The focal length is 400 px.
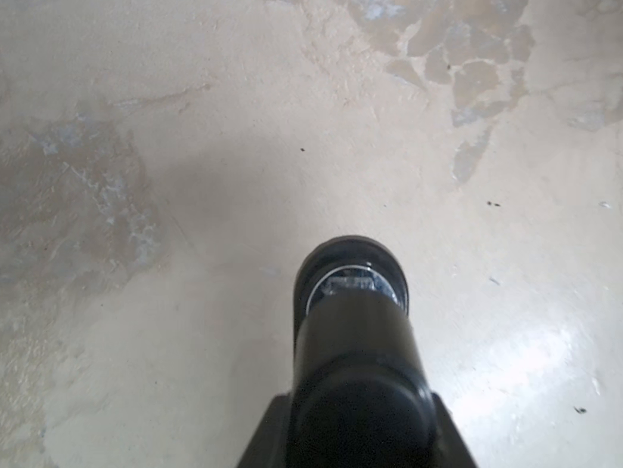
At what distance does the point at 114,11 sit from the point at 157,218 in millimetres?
95

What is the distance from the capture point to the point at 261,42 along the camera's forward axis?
7.77 inches

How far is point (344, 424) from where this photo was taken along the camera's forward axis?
0.073 metres

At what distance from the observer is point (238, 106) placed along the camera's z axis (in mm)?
198

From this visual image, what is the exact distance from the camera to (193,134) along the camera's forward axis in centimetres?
19.7

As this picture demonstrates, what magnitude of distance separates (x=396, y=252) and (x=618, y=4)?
193 millimetres

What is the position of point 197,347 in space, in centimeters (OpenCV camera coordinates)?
(-5.2, 4.8, 20.0)

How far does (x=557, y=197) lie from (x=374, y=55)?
0.409 ft

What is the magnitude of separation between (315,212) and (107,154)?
10.0cm

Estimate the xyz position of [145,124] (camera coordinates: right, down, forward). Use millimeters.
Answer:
(-78, -50, 196)

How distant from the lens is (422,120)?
0.664ft

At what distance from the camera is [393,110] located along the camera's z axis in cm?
20.2

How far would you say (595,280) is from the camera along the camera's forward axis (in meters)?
0.210

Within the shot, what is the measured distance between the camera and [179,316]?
0.199m

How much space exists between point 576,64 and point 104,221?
26.0cm

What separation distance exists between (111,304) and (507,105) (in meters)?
0.219

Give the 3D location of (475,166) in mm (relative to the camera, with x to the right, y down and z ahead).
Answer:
(88, -34, 205)

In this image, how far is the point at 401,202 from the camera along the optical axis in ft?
0.667
